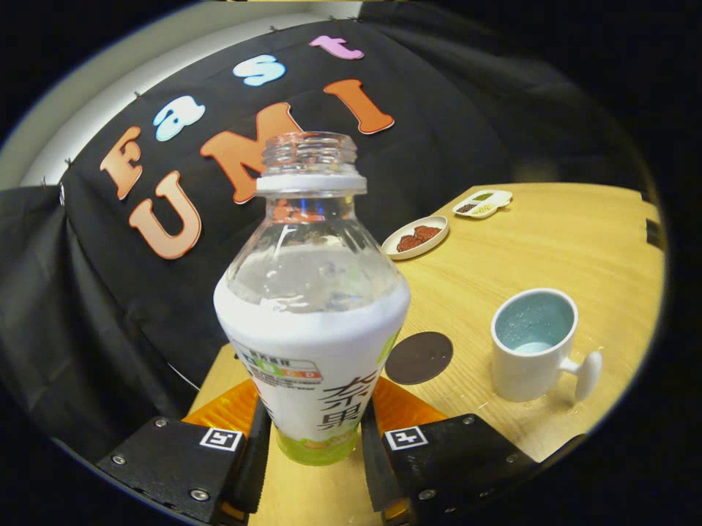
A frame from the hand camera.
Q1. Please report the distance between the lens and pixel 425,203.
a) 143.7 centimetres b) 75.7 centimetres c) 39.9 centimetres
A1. b) 75.7 centimetres

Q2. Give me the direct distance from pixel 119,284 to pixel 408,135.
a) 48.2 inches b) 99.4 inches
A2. a) 48.2 inches

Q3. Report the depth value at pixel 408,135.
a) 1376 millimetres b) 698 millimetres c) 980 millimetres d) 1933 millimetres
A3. b) 698 millimetres

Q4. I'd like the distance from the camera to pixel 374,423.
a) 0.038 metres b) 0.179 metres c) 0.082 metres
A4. c) 0.082 metres

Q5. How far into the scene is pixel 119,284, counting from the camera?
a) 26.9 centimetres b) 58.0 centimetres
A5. b) 58.0 centimetres

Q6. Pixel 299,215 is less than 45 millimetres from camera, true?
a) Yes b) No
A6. b) No

